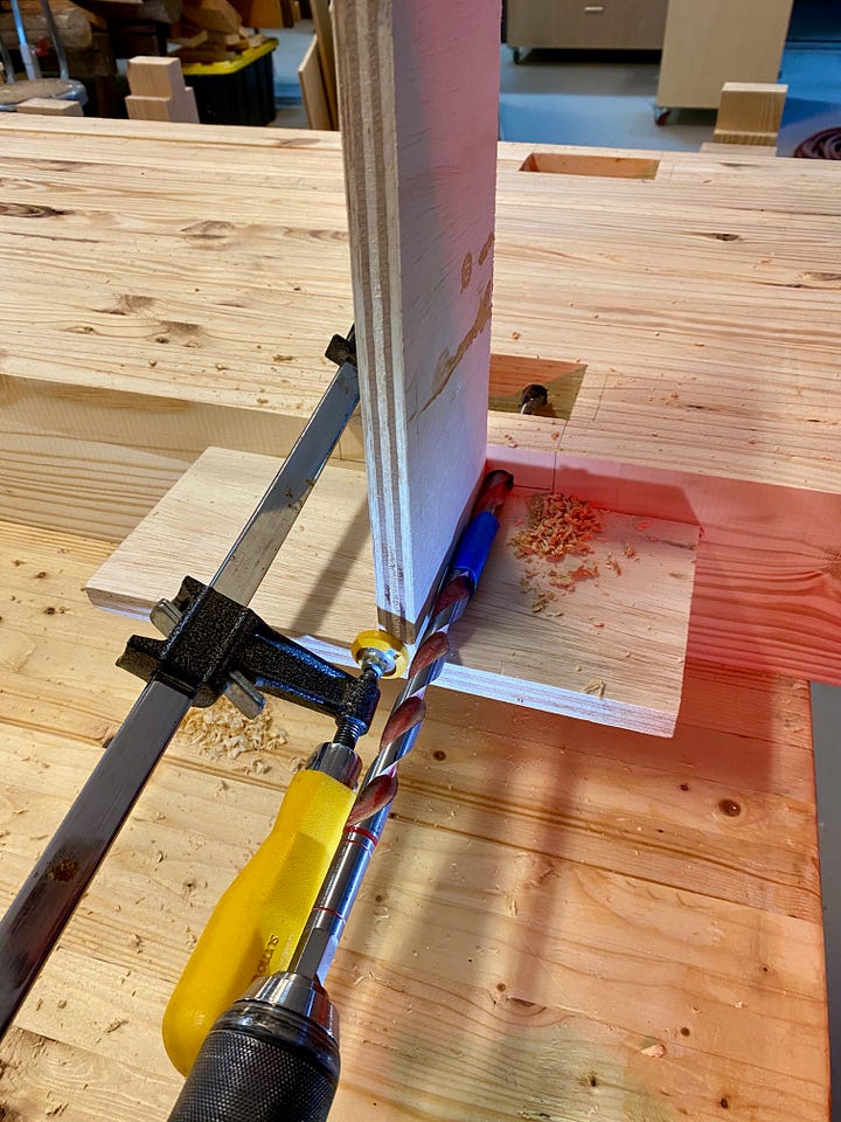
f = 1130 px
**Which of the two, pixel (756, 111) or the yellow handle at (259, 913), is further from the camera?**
It's pixel (756, 111).

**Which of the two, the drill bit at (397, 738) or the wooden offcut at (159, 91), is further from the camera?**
It's the wooden offcut.

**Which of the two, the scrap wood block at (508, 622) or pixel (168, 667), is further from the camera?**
It's the scrap wood block at (508, 622).

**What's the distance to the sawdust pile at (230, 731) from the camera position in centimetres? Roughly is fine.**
The camera is 51 centimeters from the sawdust pile at (230, 731).

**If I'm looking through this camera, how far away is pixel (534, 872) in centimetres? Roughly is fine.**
Depth: 46 centimeters.

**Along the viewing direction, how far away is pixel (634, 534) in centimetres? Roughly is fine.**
Pixel (634, 534) sits about 50 centimeters away.

